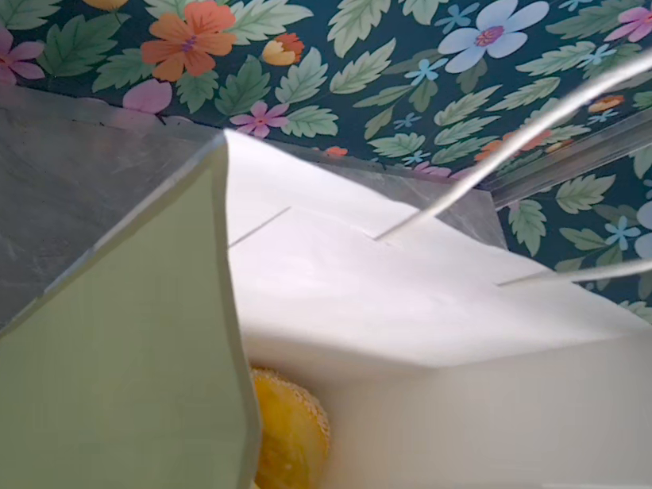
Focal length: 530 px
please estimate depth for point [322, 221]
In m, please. 0.150 metres
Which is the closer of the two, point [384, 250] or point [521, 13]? point [384, 250]
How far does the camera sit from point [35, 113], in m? 0.363 metres
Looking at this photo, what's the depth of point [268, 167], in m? 0.123 metres
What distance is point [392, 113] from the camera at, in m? 0.594 metres
